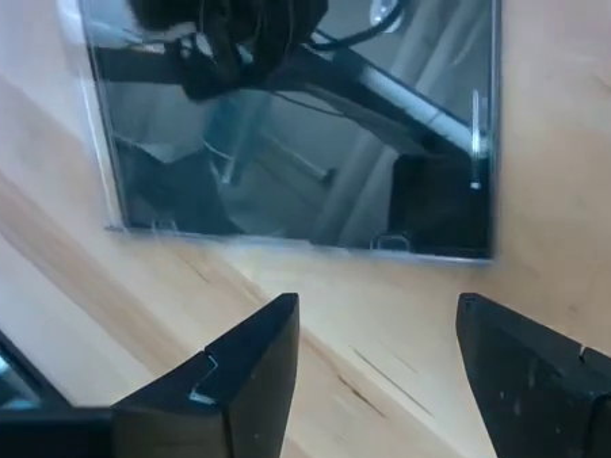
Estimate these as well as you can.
What move do the gripper fingers need, in their own frame, to reach the case at (308, 122)?
To land the fingertips on the case at (308, 122), translate the gripper 2 cm to the left, 5 cm up and 3 cm forward.
